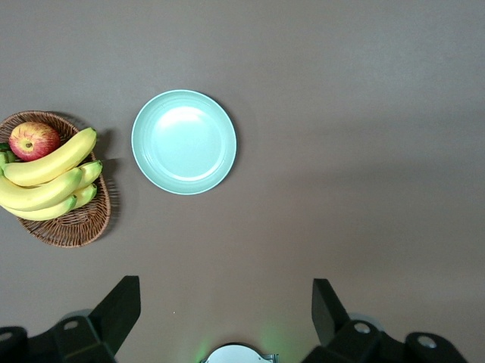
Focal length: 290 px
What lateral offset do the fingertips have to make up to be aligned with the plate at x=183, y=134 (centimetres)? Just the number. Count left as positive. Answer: +11.0
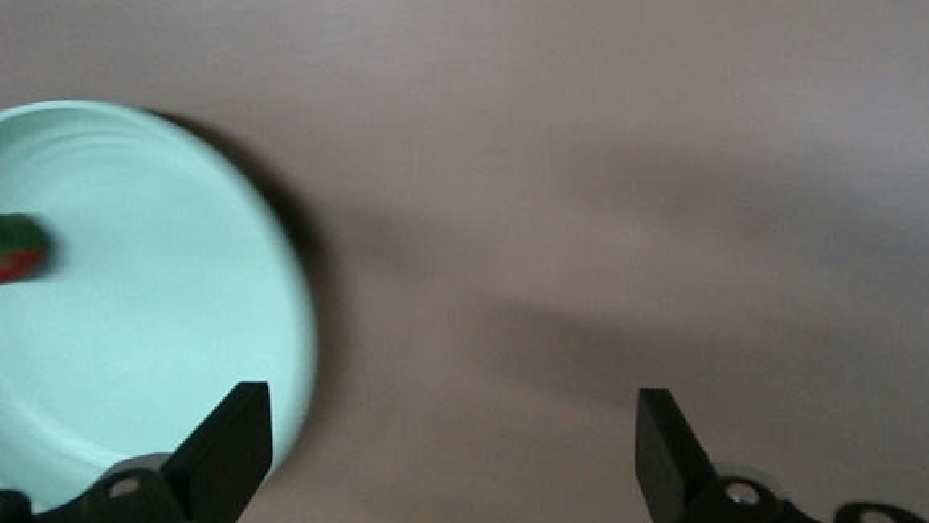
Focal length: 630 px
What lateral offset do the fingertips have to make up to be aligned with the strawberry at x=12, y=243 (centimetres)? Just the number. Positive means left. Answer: +20.4
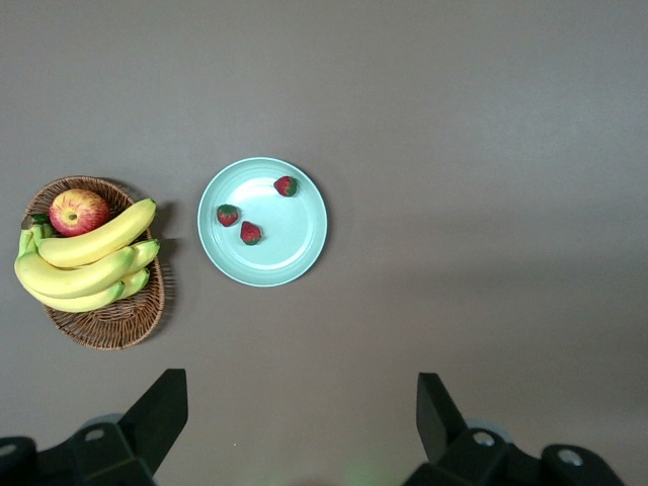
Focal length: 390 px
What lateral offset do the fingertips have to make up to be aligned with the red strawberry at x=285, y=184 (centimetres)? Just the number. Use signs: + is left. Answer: +5.2
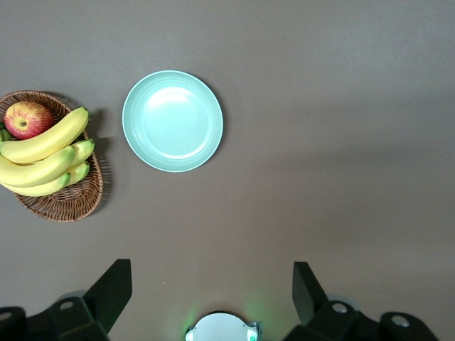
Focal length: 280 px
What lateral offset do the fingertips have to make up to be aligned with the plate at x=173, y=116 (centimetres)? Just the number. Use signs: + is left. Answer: +10.5
